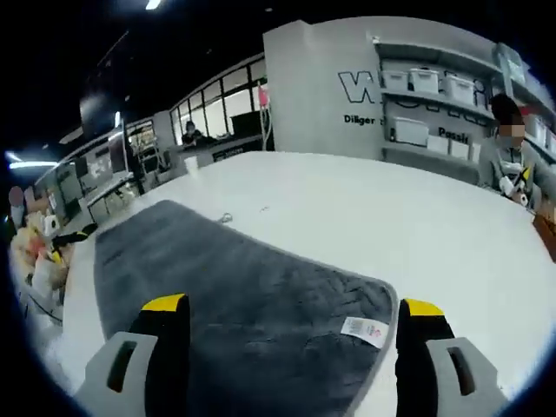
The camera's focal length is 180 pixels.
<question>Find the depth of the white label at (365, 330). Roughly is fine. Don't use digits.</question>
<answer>Six inches.</answer>
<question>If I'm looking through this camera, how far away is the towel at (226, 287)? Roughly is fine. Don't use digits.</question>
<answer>Nine inches.</answer>
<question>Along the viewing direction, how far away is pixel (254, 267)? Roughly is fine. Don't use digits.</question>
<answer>Ten inches.</answer>
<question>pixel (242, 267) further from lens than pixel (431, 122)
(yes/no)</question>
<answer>No.</answer>
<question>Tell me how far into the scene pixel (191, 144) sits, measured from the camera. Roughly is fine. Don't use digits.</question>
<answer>One hundred six inches.</answer>
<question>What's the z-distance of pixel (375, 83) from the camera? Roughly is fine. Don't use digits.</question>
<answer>Sixty-five inches.</answer>
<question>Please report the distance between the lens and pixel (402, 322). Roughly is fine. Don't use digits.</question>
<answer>Three inches.</answer>
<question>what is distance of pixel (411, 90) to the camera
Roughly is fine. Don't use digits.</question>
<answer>Forty-seven inches.</answer>
